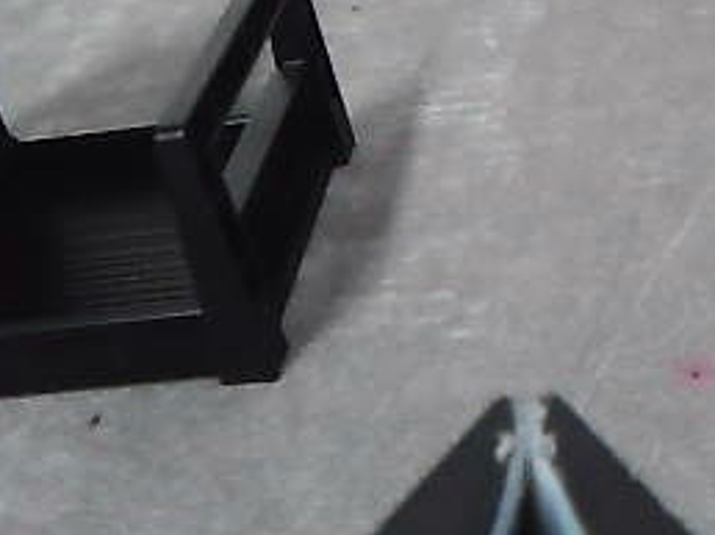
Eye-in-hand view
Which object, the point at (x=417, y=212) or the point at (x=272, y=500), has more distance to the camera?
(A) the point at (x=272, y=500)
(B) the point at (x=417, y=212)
B
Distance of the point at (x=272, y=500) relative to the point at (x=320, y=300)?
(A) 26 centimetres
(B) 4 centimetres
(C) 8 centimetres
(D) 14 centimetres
C
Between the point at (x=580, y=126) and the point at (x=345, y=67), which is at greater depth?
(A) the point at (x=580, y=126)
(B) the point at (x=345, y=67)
B
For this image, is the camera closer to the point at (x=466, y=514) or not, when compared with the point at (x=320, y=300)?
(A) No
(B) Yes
B
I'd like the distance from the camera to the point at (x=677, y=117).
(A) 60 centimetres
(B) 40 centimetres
B
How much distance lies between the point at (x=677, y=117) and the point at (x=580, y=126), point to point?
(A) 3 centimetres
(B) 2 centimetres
A
